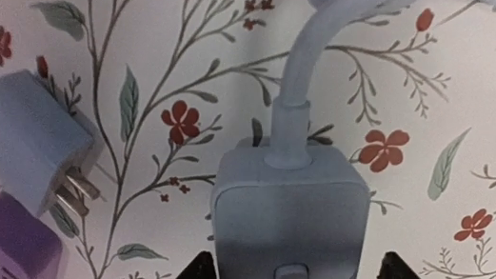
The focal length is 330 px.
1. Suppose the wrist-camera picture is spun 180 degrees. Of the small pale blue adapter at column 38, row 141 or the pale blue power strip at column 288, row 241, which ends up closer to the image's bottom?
the small pale blue adapter
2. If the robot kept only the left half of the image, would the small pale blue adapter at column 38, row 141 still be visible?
yes
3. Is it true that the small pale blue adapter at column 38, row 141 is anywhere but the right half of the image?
yes
